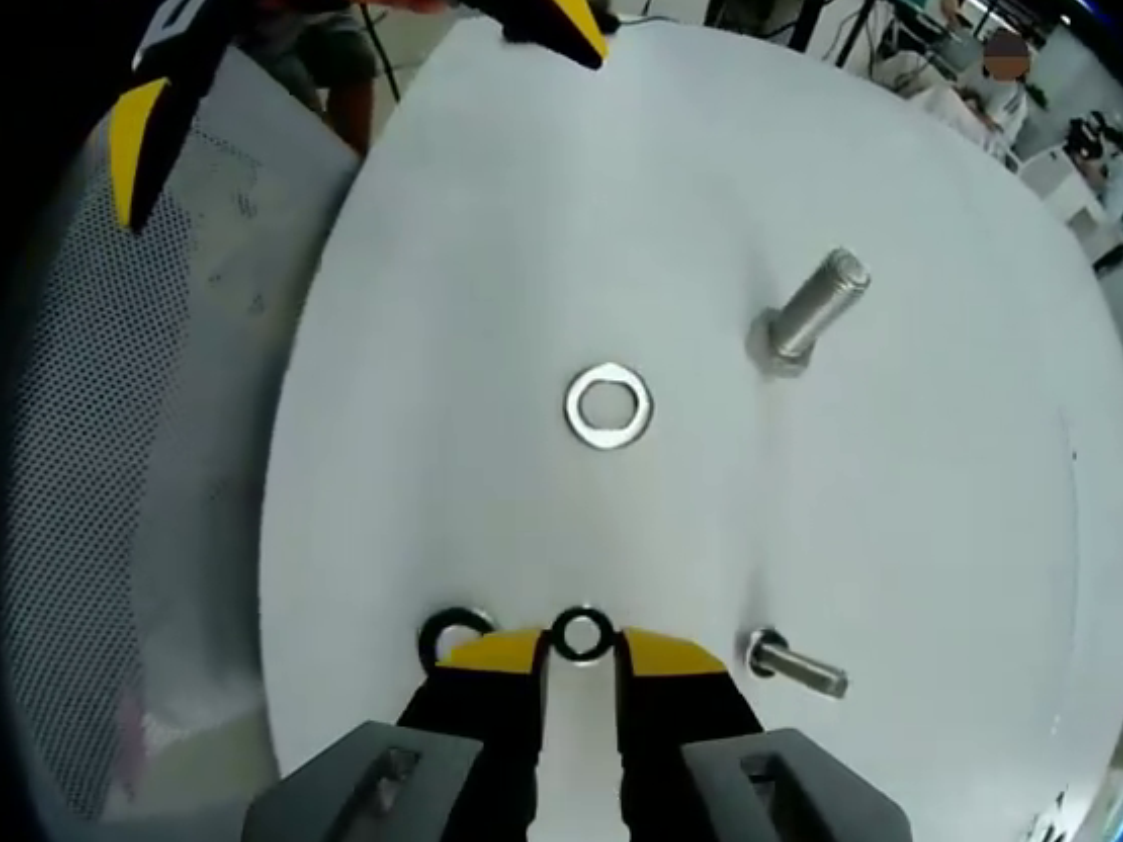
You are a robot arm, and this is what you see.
1. Quick check: the small washer @ (x=610, y=373) wider than 3 in?
nope
